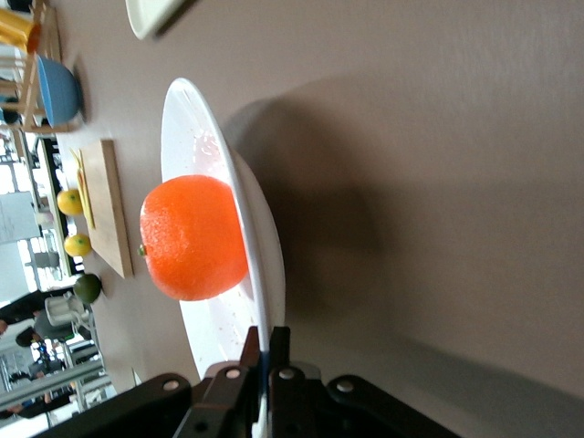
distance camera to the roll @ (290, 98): Not in view.
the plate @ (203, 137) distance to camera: 222mm.
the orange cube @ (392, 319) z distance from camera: Not in frame.
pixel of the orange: (192, 238)
